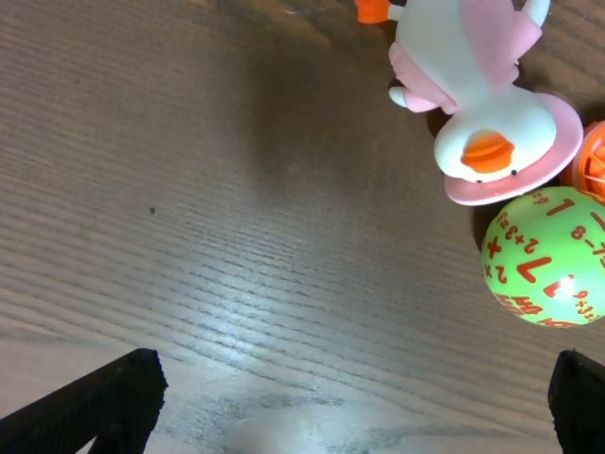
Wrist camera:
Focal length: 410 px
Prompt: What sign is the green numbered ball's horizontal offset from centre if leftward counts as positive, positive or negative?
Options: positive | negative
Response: negative

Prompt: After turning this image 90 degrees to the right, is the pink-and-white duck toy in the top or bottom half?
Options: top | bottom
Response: bottom

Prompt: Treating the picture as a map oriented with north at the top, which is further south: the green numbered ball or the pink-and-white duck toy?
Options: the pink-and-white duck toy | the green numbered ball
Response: the green numbered ball

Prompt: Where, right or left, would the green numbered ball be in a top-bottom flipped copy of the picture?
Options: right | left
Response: right

